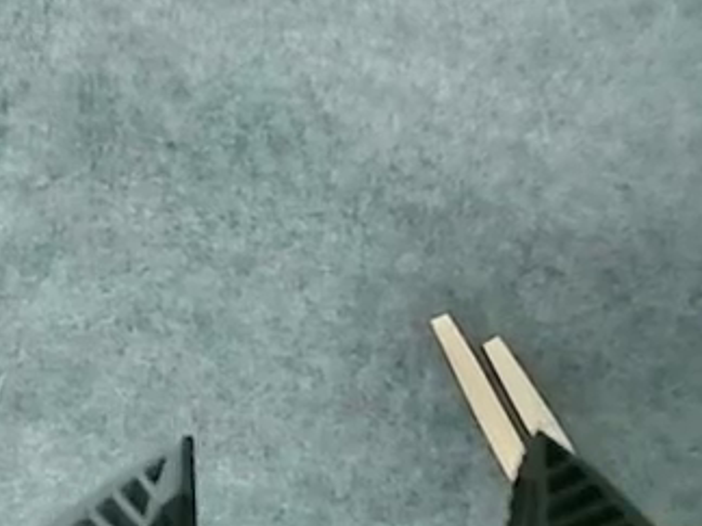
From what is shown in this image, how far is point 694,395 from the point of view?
0.646 ft

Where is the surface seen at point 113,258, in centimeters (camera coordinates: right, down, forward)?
(-5.0, -0.1, 20.2)

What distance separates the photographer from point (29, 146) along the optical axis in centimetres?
20.5

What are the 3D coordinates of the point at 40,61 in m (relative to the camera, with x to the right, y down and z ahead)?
(-0.067, -0.043, 0.208)

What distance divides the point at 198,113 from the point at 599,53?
0.083 metres

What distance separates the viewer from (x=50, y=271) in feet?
0.663

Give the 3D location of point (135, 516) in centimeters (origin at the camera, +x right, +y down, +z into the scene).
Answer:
(-2.5, 2.9, 10.9)

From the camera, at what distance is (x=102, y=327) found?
0.200 m

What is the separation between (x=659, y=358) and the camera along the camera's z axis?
0.198 metres

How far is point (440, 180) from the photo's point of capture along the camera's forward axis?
203 millimetres

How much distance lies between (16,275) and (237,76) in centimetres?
6.3

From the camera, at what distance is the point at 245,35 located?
20.7 centimetres

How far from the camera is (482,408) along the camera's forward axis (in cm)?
19.6

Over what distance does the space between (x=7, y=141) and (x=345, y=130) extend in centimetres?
7.2

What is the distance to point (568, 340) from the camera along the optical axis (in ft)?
0.651

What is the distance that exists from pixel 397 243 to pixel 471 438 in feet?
0.138

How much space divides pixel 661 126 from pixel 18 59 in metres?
0.134

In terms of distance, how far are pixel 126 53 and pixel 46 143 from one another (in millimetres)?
26
